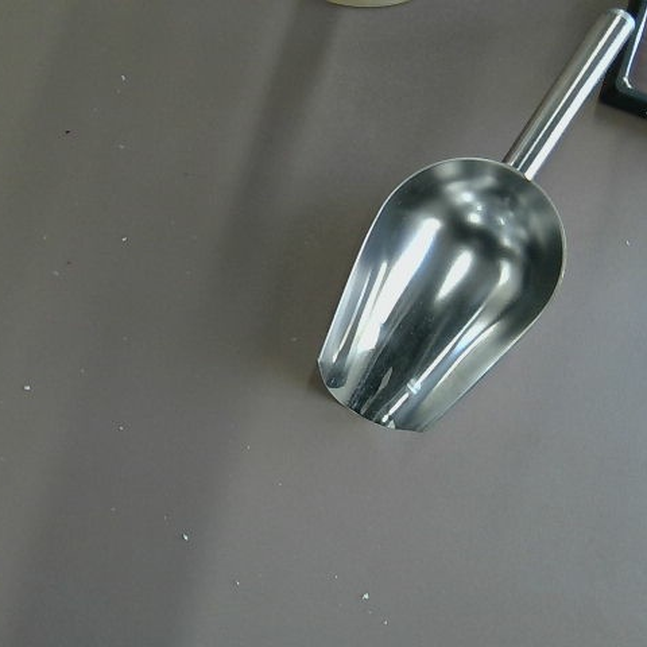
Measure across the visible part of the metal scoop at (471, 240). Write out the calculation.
Real size ≈ 20.5 cm
Endpoints: (375, 421), (566, 66)
Size in pixels = √((566 − 375)² + (421 − 66)²) = 403 px
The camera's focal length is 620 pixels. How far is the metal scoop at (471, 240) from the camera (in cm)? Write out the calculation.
Depth = focal length × real size ÷ size in pixels = 620 × 20.5 ÷ 403 = 31.5 cm
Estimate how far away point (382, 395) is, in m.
0.33
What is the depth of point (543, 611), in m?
0.34
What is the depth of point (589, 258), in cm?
35.4
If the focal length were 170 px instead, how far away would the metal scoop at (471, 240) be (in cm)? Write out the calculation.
Depth = focal length × real size ÷ size in pixels = 170 × 20.5 ÷ 403 = 8.6 cm
